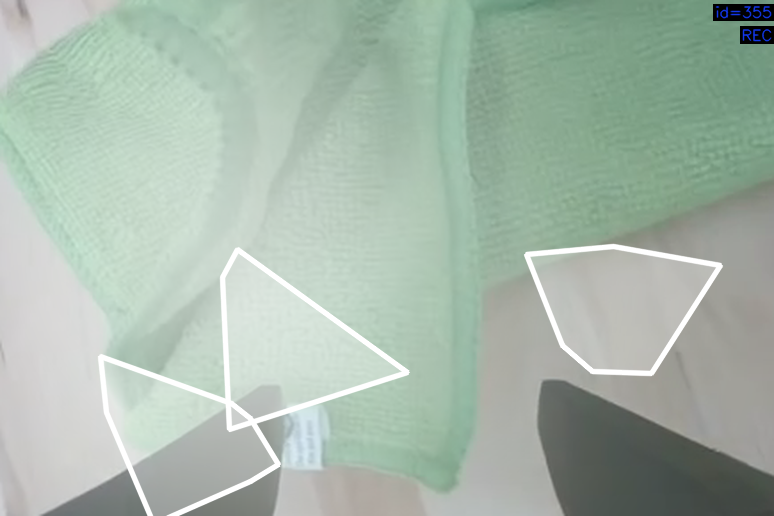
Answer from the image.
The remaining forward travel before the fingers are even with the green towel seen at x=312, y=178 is 3.6 cm.
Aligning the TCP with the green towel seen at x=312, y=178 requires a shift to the left.
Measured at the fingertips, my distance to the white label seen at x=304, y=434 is 2.8 cm.
